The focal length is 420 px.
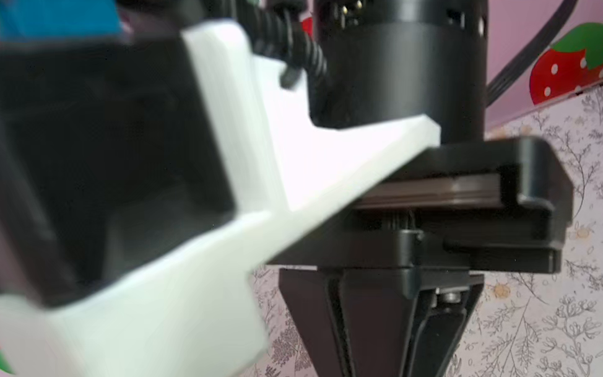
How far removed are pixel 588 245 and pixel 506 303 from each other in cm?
10.7

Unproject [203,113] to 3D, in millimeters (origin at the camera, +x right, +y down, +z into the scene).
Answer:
(-13, -9, 63)

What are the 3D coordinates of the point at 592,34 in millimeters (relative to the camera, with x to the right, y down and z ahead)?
(413, -198, 594)

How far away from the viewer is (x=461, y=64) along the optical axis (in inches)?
4.82

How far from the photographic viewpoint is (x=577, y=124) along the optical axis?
21.52 inches

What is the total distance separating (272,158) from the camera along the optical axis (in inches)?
2.68

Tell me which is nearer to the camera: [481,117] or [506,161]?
[506,161]

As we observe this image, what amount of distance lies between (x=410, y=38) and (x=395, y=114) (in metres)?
0.020

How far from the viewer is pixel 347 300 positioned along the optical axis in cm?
11.0

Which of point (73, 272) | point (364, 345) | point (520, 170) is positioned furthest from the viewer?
point (364, 345)

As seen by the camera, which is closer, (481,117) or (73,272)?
(73,272)

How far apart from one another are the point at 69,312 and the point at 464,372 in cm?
46.3

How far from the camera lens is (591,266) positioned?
41.1cm

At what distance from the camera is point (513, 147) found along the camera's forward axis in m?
0.088

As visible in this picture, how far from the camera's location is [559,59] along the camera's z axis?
0.621 meters

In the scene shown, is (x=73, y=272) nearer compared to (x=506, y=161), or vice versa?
(x=73, y=272)

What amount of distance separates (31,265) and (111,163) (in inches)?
0.53

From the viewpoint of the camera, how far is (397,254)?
102mm

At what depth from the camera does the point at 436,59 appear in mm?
120

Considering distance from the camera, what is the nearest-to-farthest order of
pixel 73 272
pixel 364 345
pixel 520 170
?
pixel 73 272 → pixel 520 170 → pixel 364 345

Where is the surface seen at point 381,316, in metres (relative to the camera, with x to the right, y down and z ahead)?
(0.021, 0.032, 0.105)
